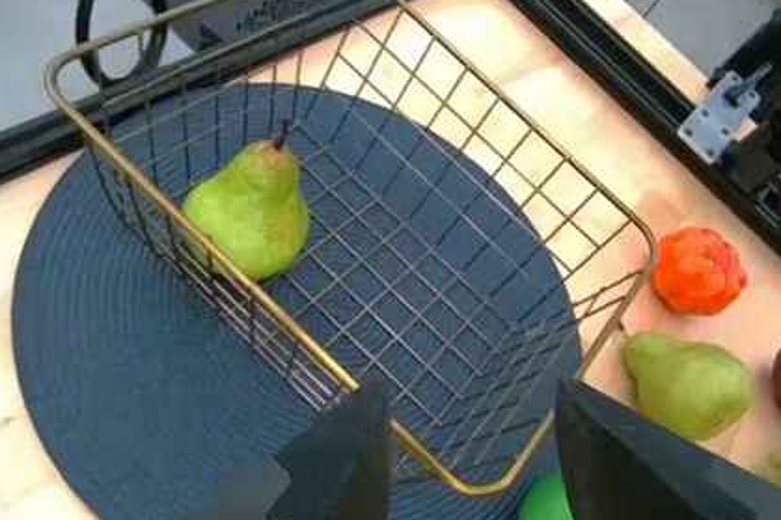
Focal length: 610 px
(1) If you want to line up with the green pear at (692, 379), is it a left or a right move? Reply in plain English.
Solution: Right, no doubt.
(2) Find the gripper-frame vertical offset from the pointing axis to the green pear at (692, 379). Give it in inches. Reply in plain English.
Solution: You'd move 5.5 inches down.
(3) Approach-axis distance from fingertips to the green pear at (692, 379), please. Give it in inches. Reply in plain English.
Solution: The green pear at (692, 379) is 11.2 inches ahead.
